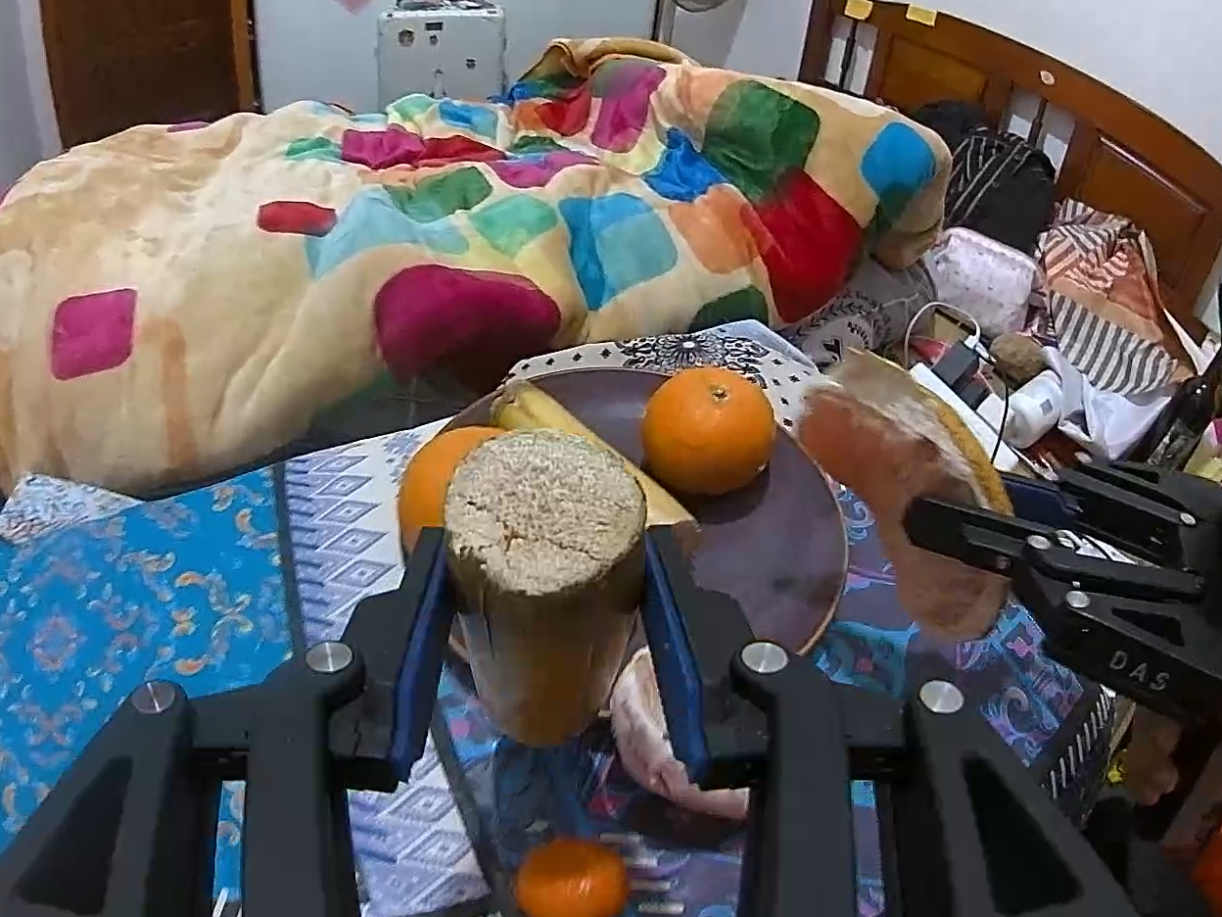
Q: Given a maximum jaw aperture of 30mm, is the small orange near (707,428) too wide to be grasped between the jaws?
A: yes
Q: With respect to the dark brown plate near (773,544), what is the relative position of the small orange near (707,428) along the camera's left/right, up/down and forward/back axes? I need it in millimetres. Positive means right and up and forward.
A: -32, 53, 4
